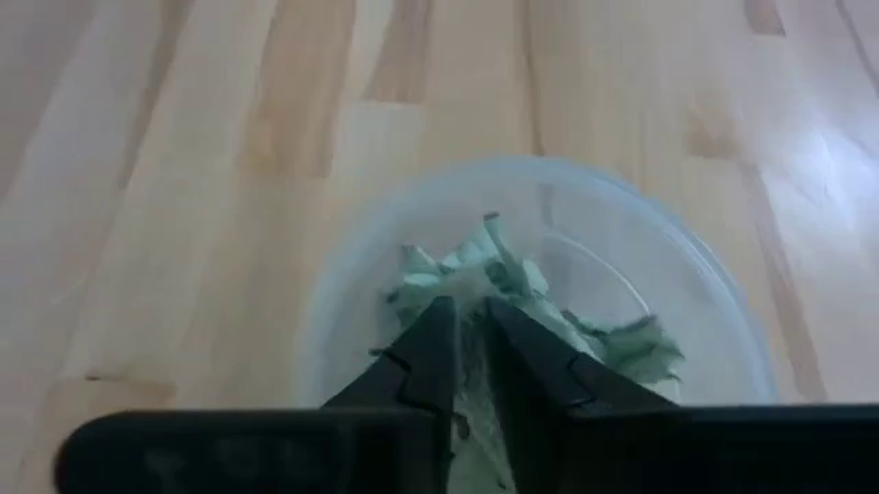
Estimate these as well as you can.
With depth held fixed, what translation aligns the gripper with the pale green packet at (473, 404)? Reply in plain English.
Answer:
The lateral and vertical move bringing the gripper in line with the pale green packet at (473, 404) is 0.002 m to the left and 0.015 m down.
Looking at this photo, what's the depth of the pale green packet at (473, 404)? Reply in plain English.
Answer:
The pale green packet at (473, 404) appears at a camera distance of 0.104 m.
